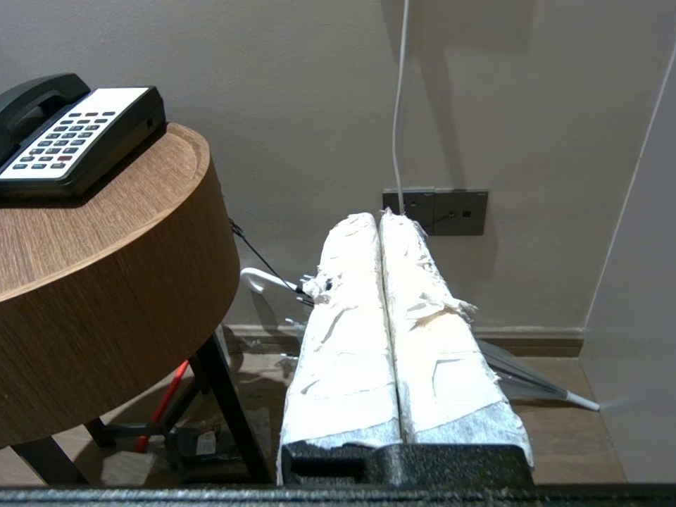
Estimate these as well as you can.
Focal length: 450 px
Is pixel column 138, row 325 or pixel column 609, row 219 the nearer one? Use a full sentence.

Of pixel column 138, row 325 and pixel column 609, row 219, nearest the camera position is pixel column 138, row 325.

What's the z-distance of pixel column 657, row 35 from the camera? Use a full sentence.

The estimated depth of pixel column 657, row 35 from the camera is 56.9 cm.

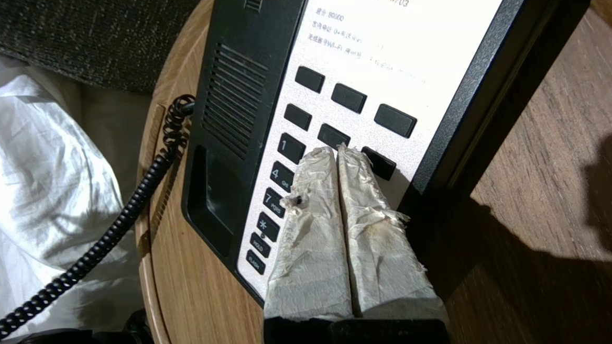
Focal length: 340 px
Is pixel column 60, row 245 or pixel column 337, row 21 the nearer one? Use a full sentence.

Of pixel column 60, row 245 and pixel column 337, row 21, nearest the camera position is pixel column 337, row 21.

What's the z-distance of pixel column 217, row 143 from the camera? Use a full sentence.

The estimated depth of pixel column 217, row 143 from the camera is 19.7 cm.

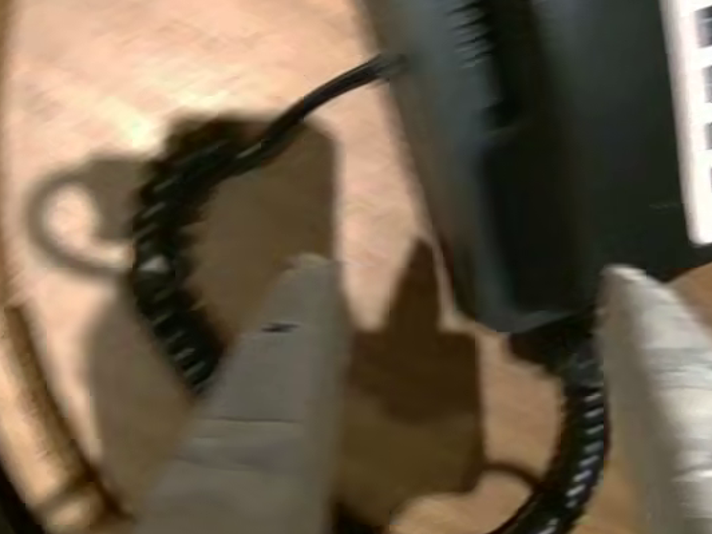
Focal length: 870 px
Is pixel column 518, row 101 or pixel column 226, row 137 the nearer one? Use a full sentence.

Of pixel column 518, row 101 and pixel column 226, row 137, nearest the camera position is pixel column 518, row 101.

What's the z-distance of pixel column 432, row 295 from the camera? Use a full sentence.

The estimated depth of pixel column 432, row 295 from the camera is 27.2 cm.

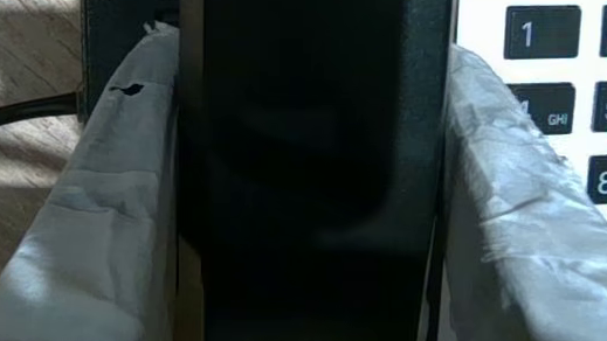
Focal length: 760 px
What's the z-distance of pixel column 295, row 315 from the camera? Use a full sentence.

The estimated depth of pixel column 295, row 315 from the camera is 12.3 cm.

